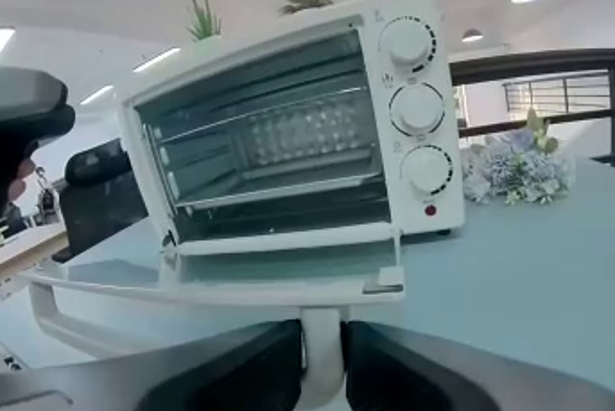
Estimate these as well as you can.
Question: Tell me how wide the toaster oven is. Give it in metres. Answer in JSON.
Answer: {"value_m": 0.246}

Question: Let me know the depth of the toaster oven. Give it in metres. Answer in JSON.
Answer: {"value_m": 0.535}

